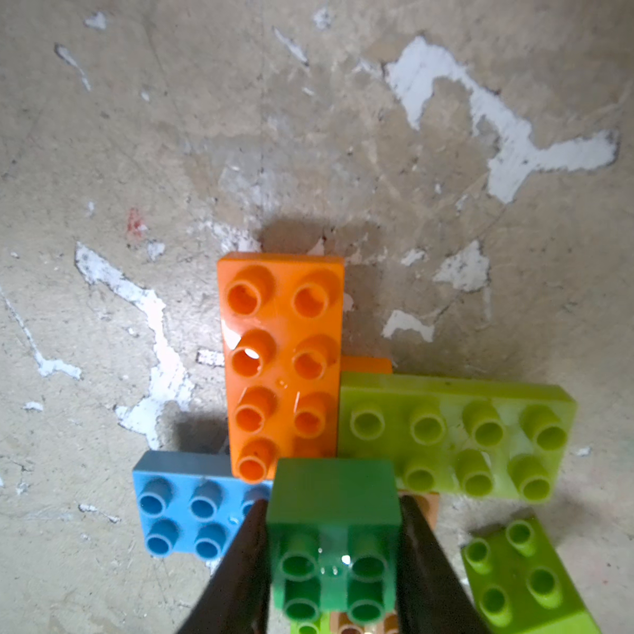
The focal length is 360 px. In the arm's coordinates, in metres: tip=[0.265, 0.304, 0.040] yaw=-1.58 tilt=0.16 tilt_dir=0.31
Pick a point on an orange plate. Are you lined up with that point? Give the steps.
Orange plate: at (282, 361)
Where the gripper would land: (330, 518)
Gap right in the image ≈ -0.013 m
Gap up in the image ≈ 0.038 m
Image right, in the arm's axes = (cos(yaw), sin(yaw)) = (cos(-1.58), sin(-1.58)) = (-0.009, -1.000)
Image up, in the arm's axes = (-sin(yaw), cos(yaw)) = (1.000, -0.009)
Move = gap right × image right + gap up × image up = -0.013 × (-0.009, -1.000) + 0.038 × (1.000, -0.009) = (0.038, 0.013) m
New position = tip + move = (0.265, 0.304) + (0.038, 0.013) = (0.303, 0.317) m
Distance to move = √(0.038² + 0.013²) = 0.040 m
Lined up (within 0.02 m)? 0.040 ≥ 0.02, so no
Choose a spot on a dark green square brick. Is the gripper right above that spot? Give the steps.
Dark green square brick: at (333, 527)
Where the gripper would land: (330, 518)
Gap right in the image ≈ 0.001 m
Gap up in the image ≈ 0.009 m (measured parallel to the ground, though from here the point appears below the landing spot)
Image right, in the arm's axes = (cos(yaw), sin(yaw)) = (cos(-1.58), sin(-1.58)) = (-0.009, -1.000)
Image up, in the arm's axes = (-sin(yaw), cos(yaw)) = (1.000, -0.009)
Move = gap right × image right + gap up × image up = 0.001 × (-0.009, -1.000) + 0.009 × (1.000, -0.009) = (0.009, -0.001) m
New position = tip + move = (0.265, 0.304) + (0.009, -0.001) = (0.274, 0.303) m
Distance to move = √(0.009² + (-0.001)²) = 0.009 m
Lined up (within 0.02 m)? 0.009 < 0.02, so yes
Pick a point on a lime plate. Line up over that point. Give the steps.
Lime plate: at (456, 432)
Where the gripper would land: (330, 518)
Gap right in the image ≈ 0.034 m
Gap up in the image ≈ 0.018 m
Image right, in the arm's axes = (cos(yaw), sin(yaw)) = (cos(-1.58), sin(-1.58)) = (-0.009, -1.000)
Image up, in the arm's axes = (-sin(yaw), cos(yaw)) = (1.000, -0.009)
Move = gap right × image right + gap up × image up = 0.034 × (-0.009, -1.000) + 0.018 × (1.000, -0.009) = (0.018, -0.034) m
New position = tip + move = (0.265, 0.304) + (0.018, -0.034) = (0.283, 0.270) m
Distance to move = √(0.018² + (-0.034)²) = 0.038 m
Lined up already (within 0.02 m)? 0.038 ≥ 0.02, so no
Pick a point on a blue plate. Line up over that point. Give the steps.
Blue plate: at (185, 510)
Where the gripper would land: (330, 518)
Gap right in the image ≈ -0.048 m
Gap up in the image ≈ -0.013 m (measured parallel to the ground, though from here the point appears above the landing spot)
Image right, in the arm's axes = (cos(yaw), sin(yaw)) = (cos(-1.58), sin(-1.58)) = (-0.009, -1.000)
Image up, in the arm's axes = (-sin(yaw), cos(yaw)) = (1.000, -0.009)
Move = gap right × image right + gap up × image up = -0.048 × (-0.009, -1.000) + (-0.013) × (1.000, -0.009) = (-0.013, 0.048) m
New position = tip + move = (0.265, 0.304) + (-0.013, 0.048) = (0.252, 0.352) m
Distance to move = √((-0.013)² + 0.048²) = 0.050 m
Lined up already (within 0.02 m)? 0.050 ≥ 0.02, so no
